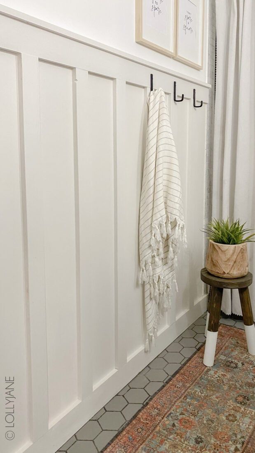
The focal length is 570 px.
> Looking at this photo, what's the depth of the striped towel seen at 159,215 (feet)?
8.4 feet
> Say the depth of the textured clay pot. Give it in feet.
8.9 feet
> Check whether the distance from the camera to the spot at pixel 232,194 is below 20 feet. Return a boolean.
True
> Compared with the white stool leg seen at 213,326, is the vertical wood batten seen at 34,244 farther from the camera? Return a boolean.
False
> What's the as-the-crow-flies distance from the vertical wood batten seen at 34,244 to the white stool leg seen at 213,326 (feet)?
3.6 feet
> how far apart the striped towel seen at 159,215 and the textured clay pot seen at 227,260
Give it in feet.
1.4 feet
